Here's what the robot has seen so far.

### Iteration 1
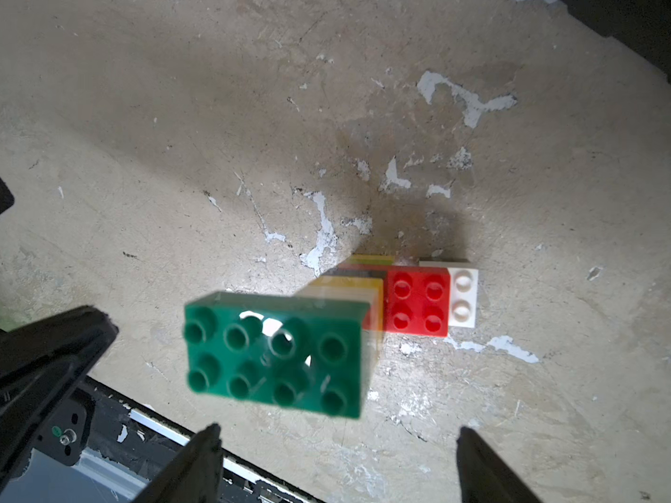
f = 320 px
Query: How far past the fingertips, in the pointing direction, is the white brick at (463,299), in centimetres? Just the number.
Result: 9.4

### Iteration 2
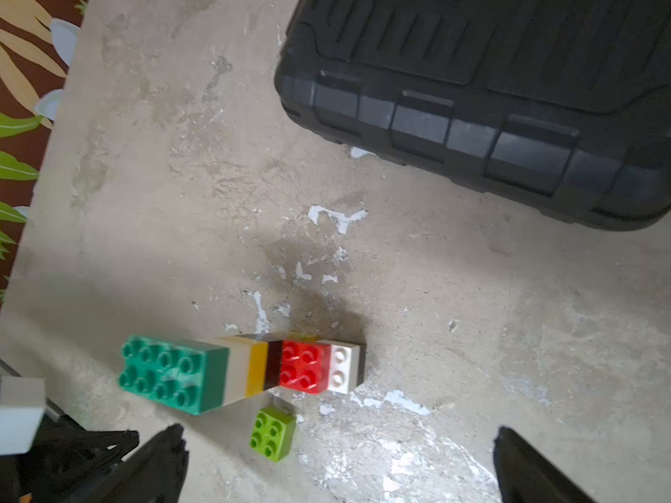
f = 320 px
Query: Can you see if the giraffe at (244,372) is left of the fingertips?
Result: Yes.

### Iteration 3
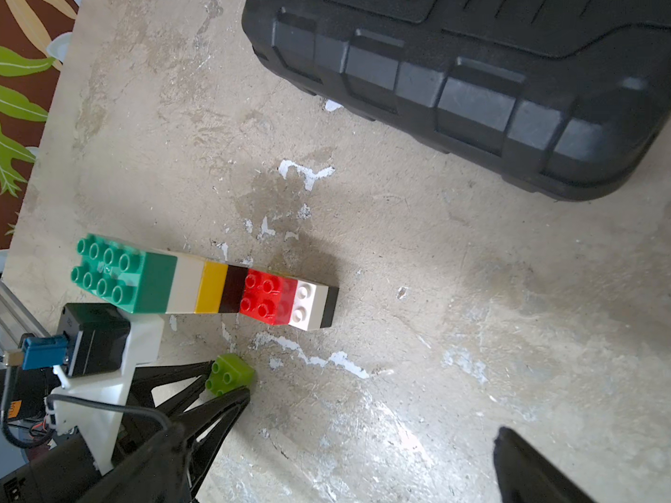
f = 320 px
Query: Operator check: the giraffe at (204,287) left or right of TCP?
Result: left
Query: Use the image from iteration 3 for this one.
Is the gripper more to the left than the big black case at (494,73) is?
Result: Yes.
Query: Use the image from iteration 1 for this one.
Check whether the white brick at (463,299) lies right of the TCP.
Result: Yes.
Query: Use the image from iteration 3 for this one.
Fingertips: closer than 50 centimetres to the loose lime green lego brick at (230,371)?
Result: Yes.
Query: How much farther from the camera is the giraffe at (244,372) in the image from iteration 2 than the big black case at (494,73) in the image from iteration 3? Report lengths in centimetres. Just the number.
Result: 4.9
